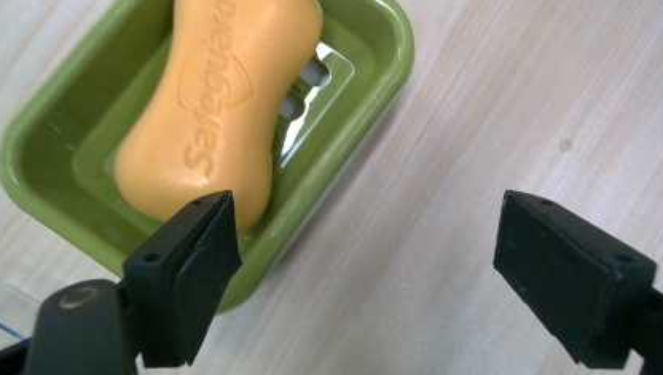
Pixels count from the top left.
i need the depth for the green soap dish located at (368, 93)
11.9 cm
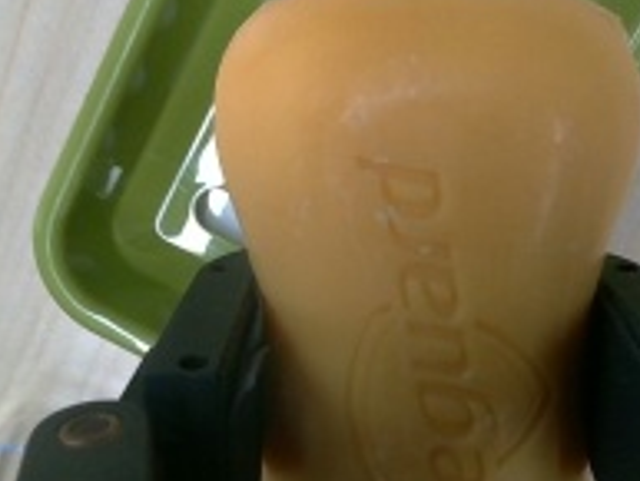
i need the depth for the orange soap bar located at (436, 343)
7.7 cm
